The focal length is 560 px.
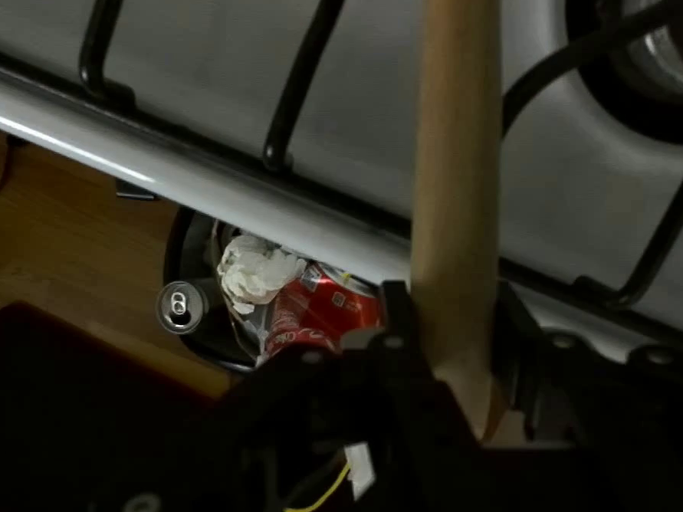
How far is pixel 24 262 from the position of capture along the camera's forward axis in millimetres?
1286

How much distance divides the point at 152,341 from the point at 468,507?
1325 millimetres

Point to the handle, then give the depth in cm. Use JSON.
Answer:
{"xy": [456, 172], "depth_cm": 15.1}

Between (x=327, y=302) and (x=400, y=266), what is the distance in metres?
0.30

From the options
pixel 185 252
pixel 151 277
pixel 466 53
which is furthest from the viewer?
pixel 151 277

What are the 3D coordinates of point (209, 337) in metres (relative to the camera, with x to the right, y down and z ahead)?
(-0.144, 0.089, 0.613)

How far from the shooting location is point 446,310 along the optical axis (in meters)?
0.15

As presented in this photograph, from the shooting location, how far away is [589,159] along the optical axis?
208mm

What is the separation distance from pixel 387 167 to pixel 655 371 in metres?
0.12

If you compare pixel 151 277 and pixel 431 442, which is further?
pixel 151 277

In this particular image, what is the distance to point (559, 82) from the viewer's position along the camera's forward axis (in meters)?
0.20

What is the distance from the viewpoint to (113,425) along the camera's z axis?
1.34m

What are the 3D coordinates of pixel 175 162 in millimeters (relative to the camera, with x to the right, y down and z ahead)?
(-57, -32, 193)

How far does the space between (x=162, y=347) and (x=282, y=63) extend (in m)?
1.21

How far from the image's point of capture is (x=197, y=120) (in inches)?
7.95

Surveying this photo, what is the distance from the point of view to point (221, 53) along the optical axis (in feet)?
0.68

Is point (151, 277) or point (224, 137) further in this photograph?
point (151, 277)

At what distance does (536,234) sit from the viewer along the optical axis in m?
0.21
